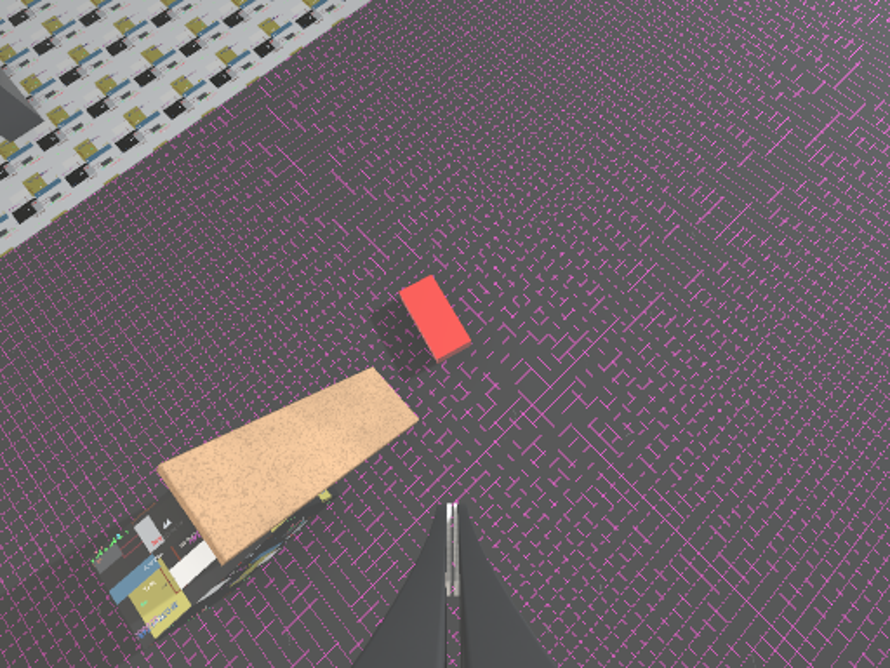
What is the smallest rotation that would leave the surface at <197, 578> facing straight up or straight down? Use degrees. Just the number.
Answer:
0
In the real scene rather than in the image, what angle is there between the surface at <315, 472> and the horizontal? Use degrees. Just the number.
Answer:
49
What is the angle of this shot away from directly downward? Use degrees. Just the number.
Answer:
15
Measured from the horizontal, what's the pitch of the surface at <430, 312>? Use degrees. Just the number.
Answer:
0
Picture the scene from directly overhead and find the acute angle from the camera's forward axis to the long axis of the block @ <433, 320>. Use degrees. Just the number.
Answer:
26
